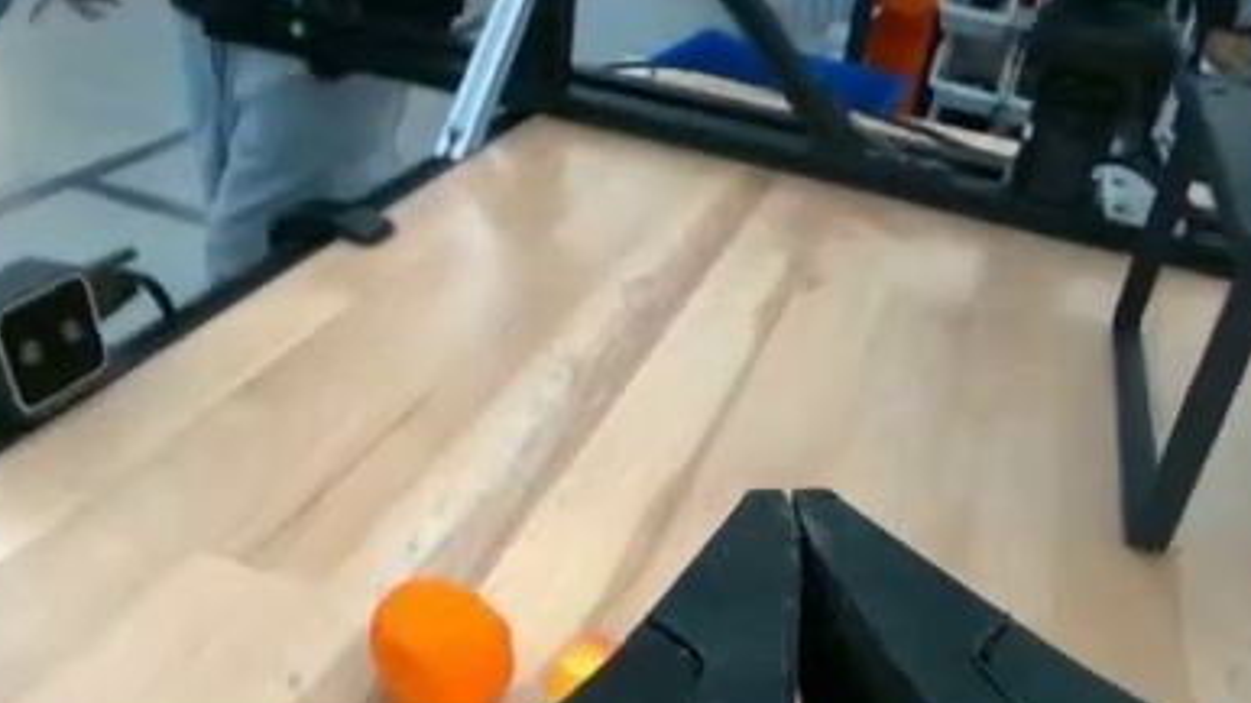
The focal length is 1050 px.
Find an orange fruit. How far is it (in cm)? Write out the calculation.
Position in the image: (435, 633)
Endpoints: (371, 652), (510, 652)
Size in the image = 510 - 371 = 139 px
Real size ≈ 3.9 cm
Distance from the camera = focal length × real size / size in the image = 1050 × 3.9 / 139 = 29.5 cm
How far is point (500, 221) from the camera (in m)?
0.601
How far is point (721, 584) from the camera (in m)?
0.080
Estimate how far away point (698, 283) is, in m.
0.564
